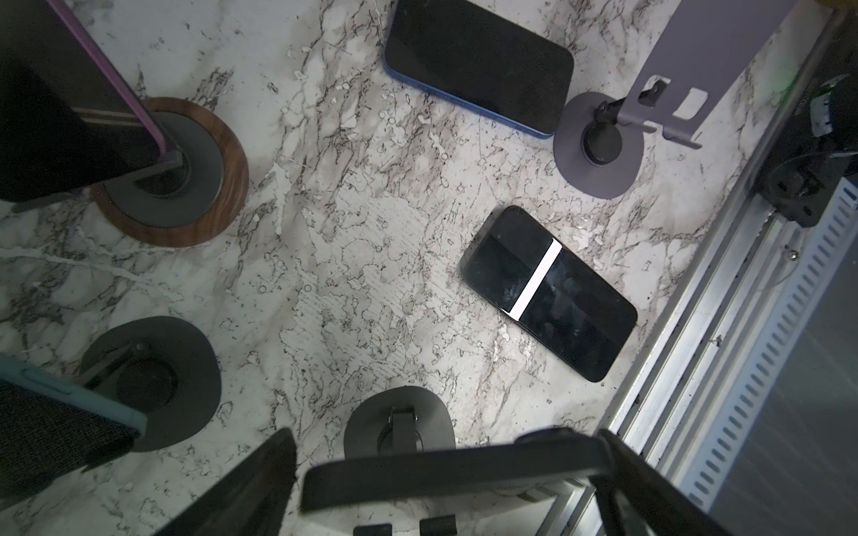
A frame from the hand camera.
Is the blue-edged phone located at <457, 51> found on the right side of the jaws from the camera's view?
Yep
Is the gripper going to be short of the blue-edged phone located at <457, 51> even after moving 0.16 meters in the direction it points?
Yep
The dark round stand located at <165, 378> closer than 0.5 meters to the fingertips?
Yep
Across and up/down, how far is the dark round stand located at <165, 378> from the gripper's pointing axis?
0.180 meters to the left, 0.060 meters down
